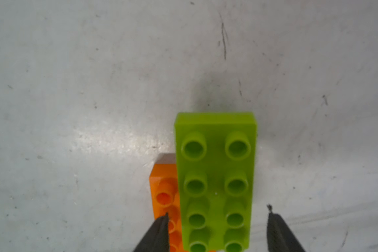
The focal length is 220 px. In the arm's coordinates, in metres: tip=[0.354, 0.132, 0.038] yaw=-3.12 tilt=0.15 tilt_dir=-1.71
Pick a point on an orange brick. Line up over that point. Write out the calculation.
Orange brick: at (164, 195)
Spot straight below the gripper: (221, 222)
Offset right in the image ≈ -0.027 m
Offset up in the image ≈ 0.006 m
Image right, in the arm's axes = (cos(yaw), sin(yaw)) = (cos(-3.12), sin(-3.12)) = (-1.000, -0.022)
Image up, in the arm's axes = (-sin(yaw), cos(yaw)) = (0.022, -1.000)
Move = offset right × image right + offset up × image up = -0.027 × (-1.000, -0.022) + 0.006 × (0.022, -1.000) = (0.027, -0.005) m
Target = tip + move = (0.354, 0.132) + (0.027, -0.005) = (0.381, 0.127) m
Distance to move = √(0.027² + (-0.005)²) = 0.027 m
Lined up before moving (within 0.02 m)? 0.027 ≥ 0.02, so no
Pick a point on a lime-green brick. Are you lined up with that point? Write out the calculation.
Lime-green brick: at (215, 178)
Spot straight below the gripper: (221, 222)
Offset right in the image ≈ -0.003 m
Offset up in the image ≈ 0.021 m
Image right, in the arm's axes = (cos(yaw), sin(yaw)) = (cos(-3.12), sin(-3.12)) = (-1.000, -0.022)
Image up, in the arm's axes = (-sin(yaw), cos(yaw)) = (0.022, -1.000)
Move = offset right × image right + offset up × image up = -0.003 × (-1.000, -0.022) + 0.021 × (0.022, -1.000) = (0.003, -0.021) m
Target = tip + move = (0.354, 0.132) + (0.003, -0.021) = (0.357, 0.111) m
Distance to move = √(0.003² + (-0.021)²) = 0.021 m
Lined up (within 0.02 m)? 0.021 ≥ 0.02, so no
